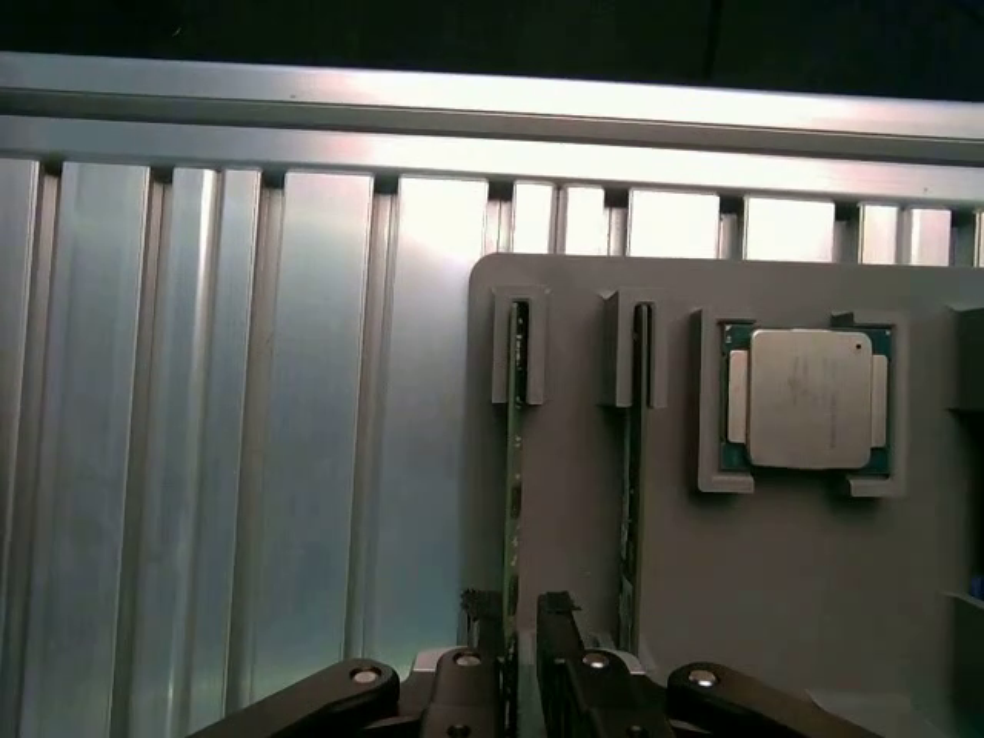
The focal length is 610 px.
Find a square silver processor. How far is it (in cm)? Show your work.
Position in the image: (807, 375)
Opposite edges: (810, 331), (810, 468)
Size in the image = 468 − 331 = 137 px
True size ≈ 4.2 cm
Distance from the camera = focal length × true size / size in the image = 610 × 4.2 / 137 = 18.7 cm
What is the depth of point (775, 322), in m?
0.199
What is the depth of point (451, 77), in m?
0.210
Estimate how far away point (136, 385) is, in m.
0.208
